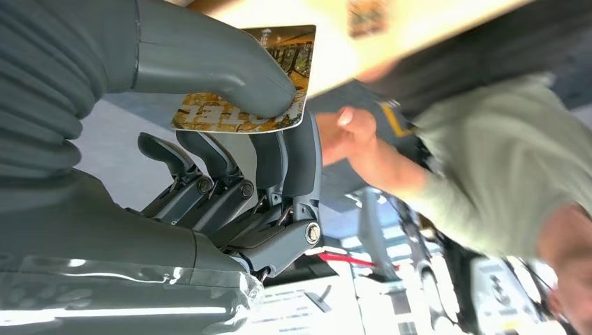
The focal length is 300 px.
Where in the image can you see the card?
(301, 61)

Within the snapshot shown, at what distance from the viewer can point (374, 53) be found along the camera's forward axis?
51.6 centimetres

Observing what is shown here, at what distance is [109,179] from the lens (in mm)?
1733

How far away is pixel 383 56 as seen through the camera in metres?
0.530
